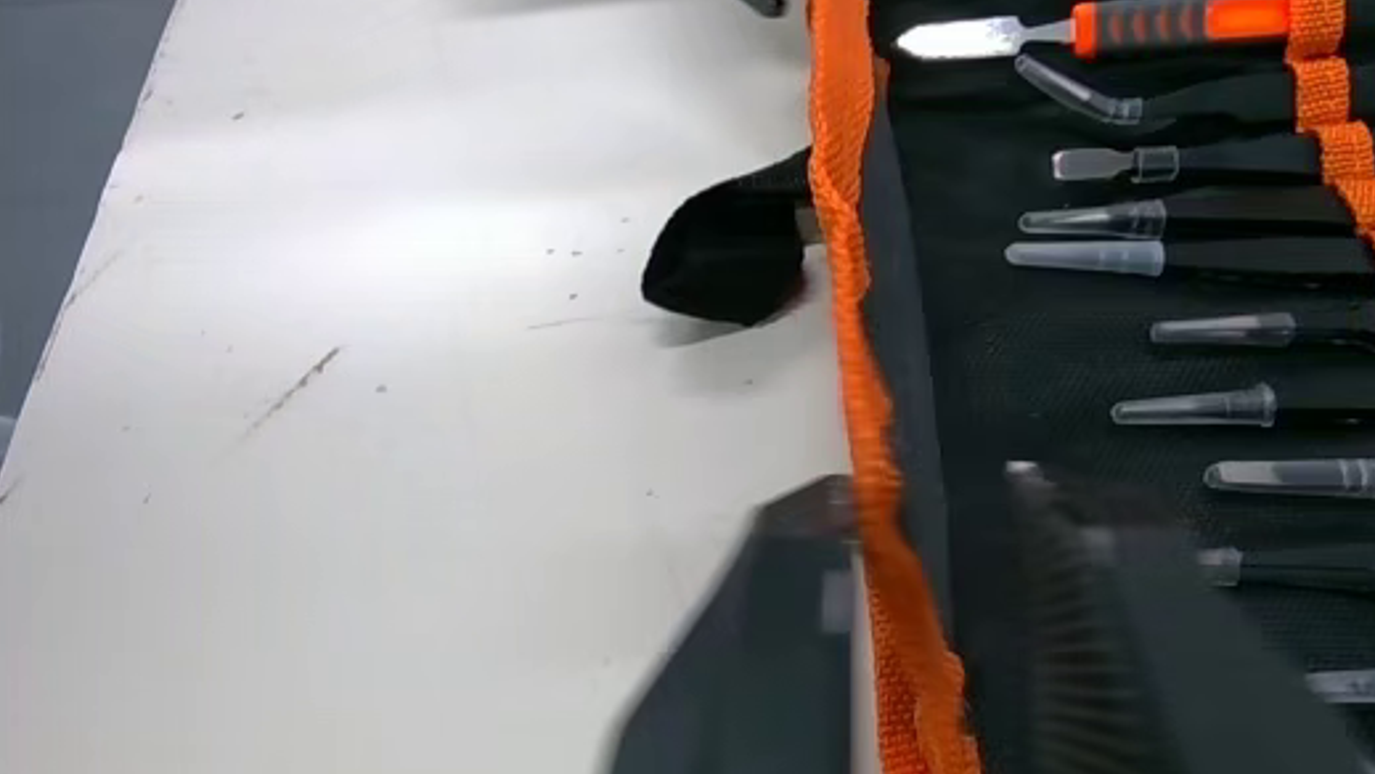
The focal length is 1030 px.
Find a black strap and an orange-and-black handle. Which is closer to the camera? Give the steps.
Black strap: at (727, 253), depth ~ 17.0 cm
Orange-and-black handle: at (1116, 27), depth ~ 19.2 cm
Compare the depths: 17.0 < 19.2
Answer: black strap
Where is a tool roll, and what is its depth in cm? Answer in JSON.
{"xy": [1341, 287], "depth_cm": 16.5}
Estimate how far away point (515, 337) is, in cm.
18.0
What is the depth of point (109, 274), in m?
0.189
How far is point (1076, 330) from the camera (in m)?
0.165
